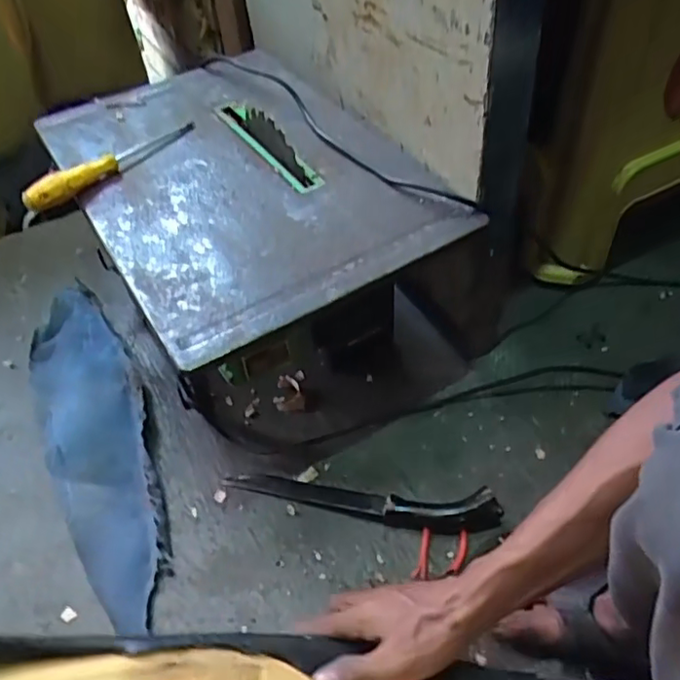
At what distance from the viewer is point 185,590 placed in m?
0.609

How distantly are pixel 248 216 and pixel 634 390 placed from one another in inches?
19.00

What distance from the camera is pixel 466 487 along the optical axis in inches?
26.46

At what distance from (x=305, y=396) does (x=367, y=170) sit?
28.3 centimetres

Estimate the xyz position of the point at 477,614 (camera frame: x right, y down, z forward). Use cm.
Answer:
(9.8, 19.4, 43.1)

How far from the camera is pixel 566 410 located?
0.729 meters

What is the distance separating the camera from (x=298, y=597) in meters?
0.601

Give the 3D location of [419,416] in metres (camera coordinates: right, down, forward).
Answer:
(0.096, 0.092, 0.733)

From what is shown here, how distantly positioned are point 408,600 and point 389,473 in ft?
0.765

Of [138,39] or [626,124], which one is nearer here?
[626,124]

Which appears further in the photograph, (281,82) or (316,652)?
(281,82)

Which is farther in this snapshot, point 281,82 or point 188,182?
point 281,82

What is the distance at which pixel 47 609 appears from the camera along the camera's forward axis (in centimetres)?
60.5

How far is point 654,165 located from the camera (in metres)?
0.774

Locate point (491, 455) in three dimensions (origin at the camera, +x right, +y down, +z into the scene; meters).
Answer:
(0.174, 0.133, 0.699)

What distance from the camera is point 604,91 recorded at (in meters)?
0.709

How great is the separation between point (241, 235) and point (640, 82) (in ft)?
1.713

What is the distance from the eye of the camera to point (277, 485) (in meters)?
0.678

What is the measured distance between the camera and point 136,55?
4.762 feet

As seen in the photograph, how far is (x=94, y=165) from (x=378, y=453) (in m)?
0.442

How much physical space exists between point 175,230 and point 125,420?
0.827ft

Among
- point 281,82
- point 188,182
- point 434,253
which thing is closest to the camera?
point 434,253

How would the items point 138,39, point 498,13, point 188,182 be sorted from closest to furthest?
point 498,13
point 188,182
point 138,39
